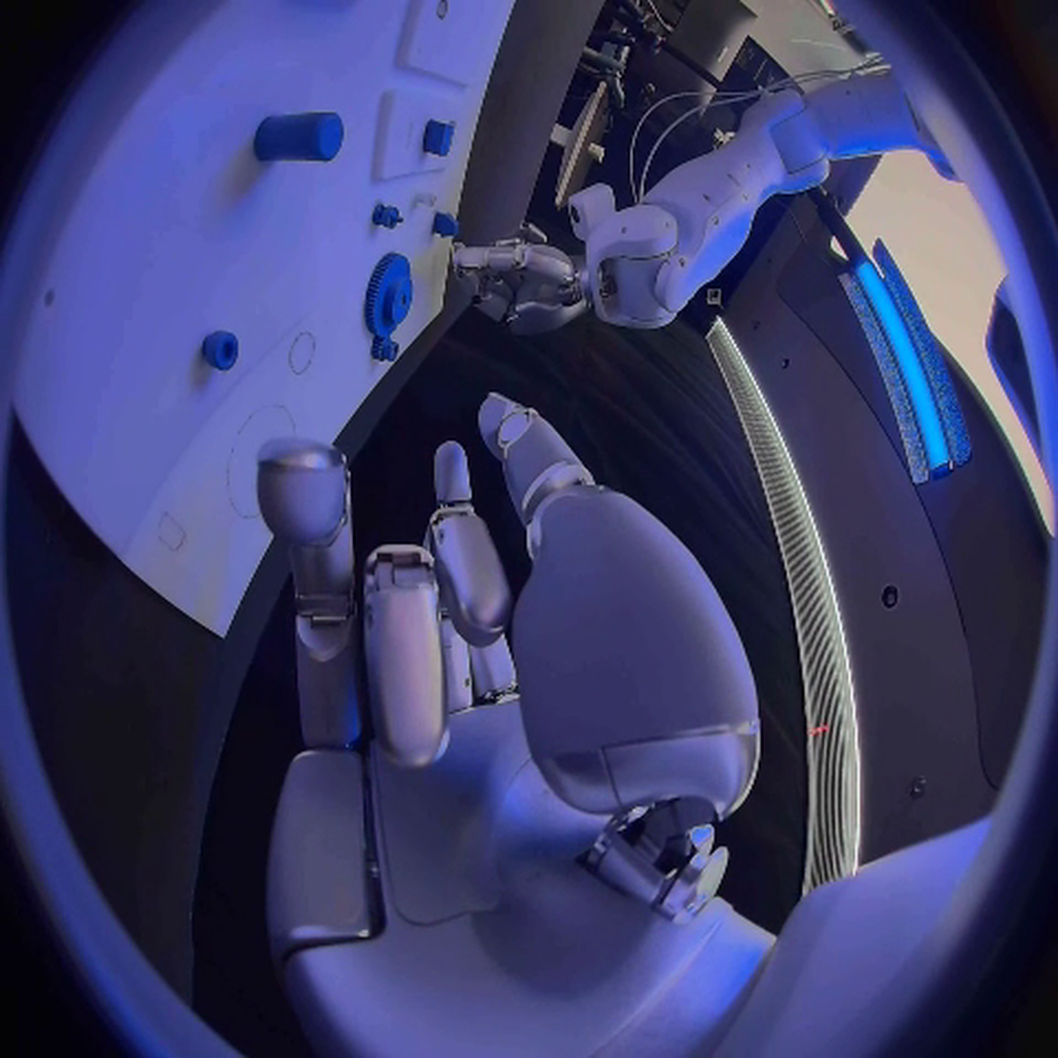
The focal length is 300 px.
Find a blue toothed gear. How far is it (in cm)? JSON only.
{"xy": [386, 303], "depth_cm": 20.3}
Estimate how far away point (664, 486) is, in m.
1.023
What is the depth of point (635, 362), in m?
1.374
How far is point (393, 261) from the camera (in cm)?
18.9
